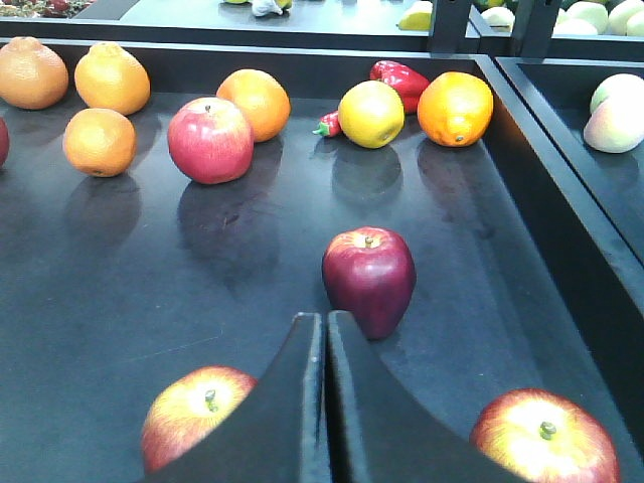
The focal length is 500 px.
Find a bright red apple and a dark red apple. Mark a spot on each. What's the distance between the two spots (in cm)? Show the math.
Bright red apple: pixel (367, 262), depth: about 36.9 cm
Dark red apple: pixel (211, 138), depth: about 53.5 cm
Offset across the image: about 19.5 cm
Depth offset = 53.5 - 36.9 = 16.6 cm
Straight-line distance = sqrt(offset across the image^2 + depth offset^2) = sqrt(19.5^2 + 16.6^2) = 25.6 cm
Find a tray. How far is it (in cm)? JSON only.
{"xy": [131, 292], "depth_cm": 44.5}
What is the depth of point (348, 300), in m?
0.376
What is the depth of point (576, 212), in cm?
42.4
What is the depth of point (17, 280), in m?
0.454
